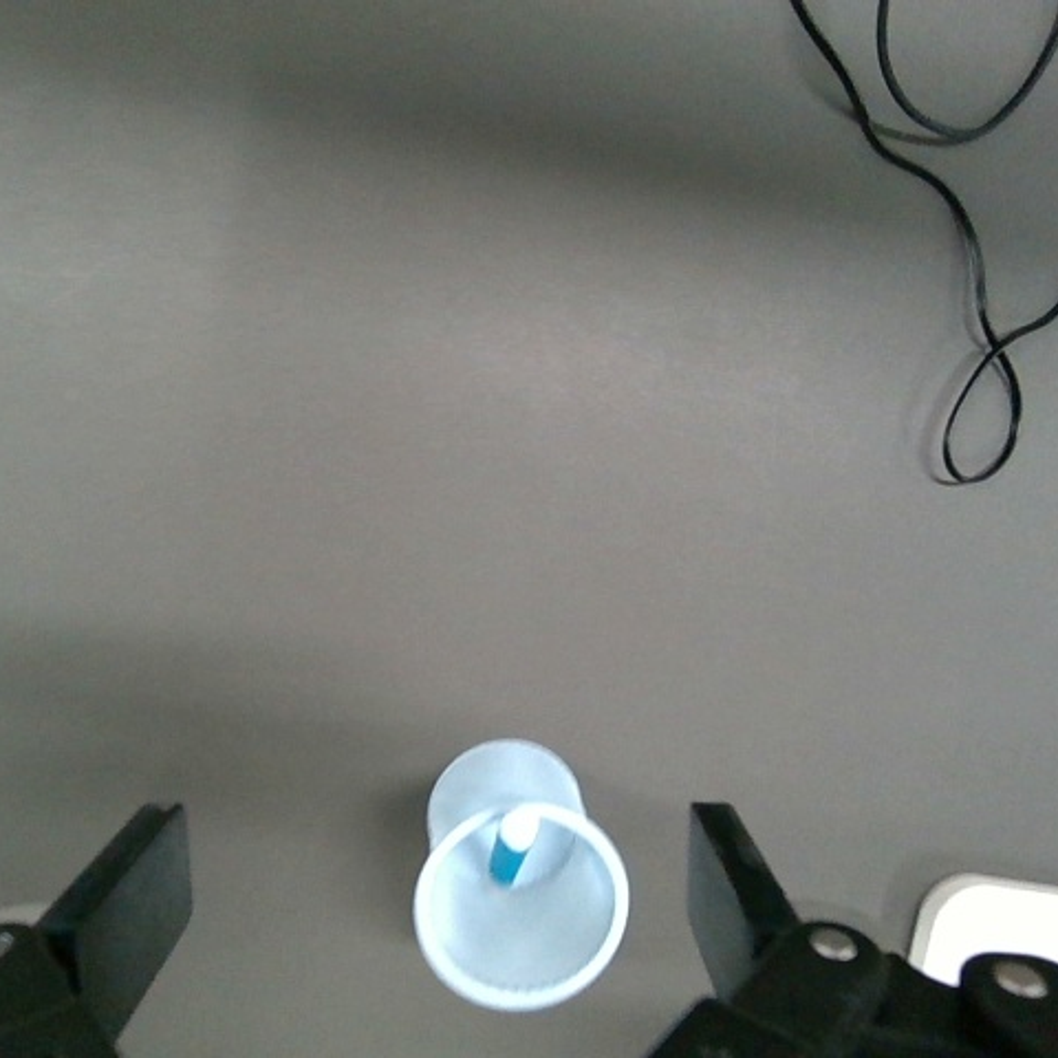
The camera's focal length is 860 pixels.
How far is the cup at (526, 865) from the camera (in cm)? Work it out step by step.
True size ≈ 12.7 cm
Edges: (505, 1009), (544, 750)
Apparent size = √((544 - 505)² + (1009 - 750)²) = 262 px
Depth = focal length × true size / apparent size = 860 × 12.7 / 262 = 41.7 cm
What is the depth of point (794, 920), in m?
0.116
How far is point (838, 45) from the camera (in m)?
0.430
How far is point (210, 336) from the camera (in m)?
0.421
